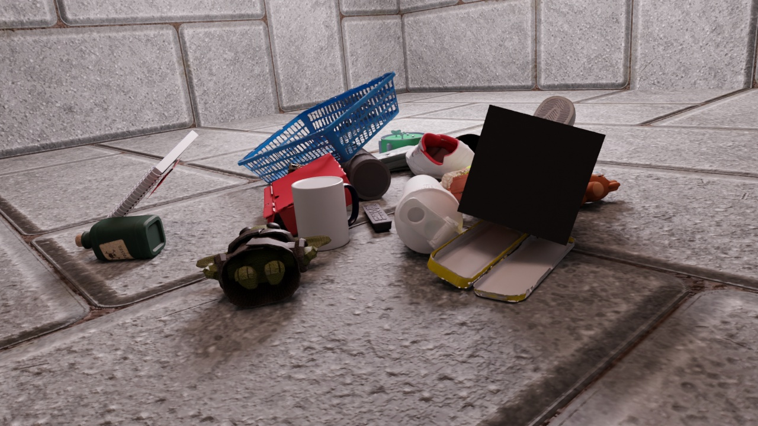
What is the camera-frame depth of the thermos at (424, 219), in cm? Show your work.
Edge pixels: (427, 175), (427, 254)
Actual span across the line of sight ≈ 12.0 cm
Span in pixels = 254 − 175 = 79 px
Focal length ≈ 540 px
Distance = focal length × actual span / span in pixels = 540 × 12.0 / 79 = 82.0 cm
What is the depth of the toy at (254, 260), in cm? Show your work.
Edge pixels: (233, 304), (329, 236)
Actual span across the line of sight ≈ 14.8 cm
Span in pixels = √((329 − 233)² + (304 − 236)²) = 118 px
Distance = focal length × actual span / span in pixels = 540 × 14.8 / 118 = 67.7 cm
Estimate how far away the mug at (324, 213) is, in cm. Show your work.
Edge pixels: (325, 176), (325, 250)
Actual span across the line of sight ≈ 11.6 cm
Span in pixels = 250 − 176 = 74 px
Distance = focal length × actual span / span in pixels = 540 × 11.6 / 74 = 84.6 cm
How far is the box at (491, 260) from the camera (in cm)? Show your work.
Edge pixels: (428, 267), (574, 243)
Actual span across the line of sight ≈ 19.0 cm
Span in pixels = √((574 − 428)² + (267 − 243)²) = 148 px
Distance = focal length × actual span / span in pixels = 540 × 19.0 / 148 = 69.3 cm
